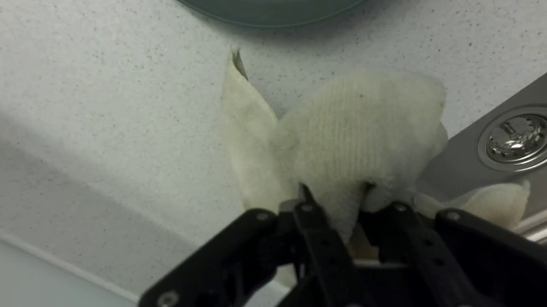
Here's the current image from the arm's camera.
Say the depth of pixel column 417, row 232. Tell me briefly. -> Maybe 10.2 cm.
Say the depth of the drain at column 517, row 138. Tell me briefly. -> Maybe 48.0 cm.
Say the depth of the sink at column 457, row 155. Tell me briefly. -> Maybe 49.6 cm.
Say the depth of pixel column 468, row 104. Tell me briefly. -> Maybe 27.8 cm.
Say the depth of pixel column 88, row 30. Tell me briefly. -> Maybe 28.7 cm.
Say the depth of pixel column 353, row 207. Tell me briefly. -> Maybe 13.6 cm.
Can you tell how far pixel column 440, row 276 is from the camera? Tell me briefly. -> It's about 8.1 cm away.
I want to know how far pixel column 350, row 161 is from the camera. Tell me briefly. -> I'd say 13.5 cm.
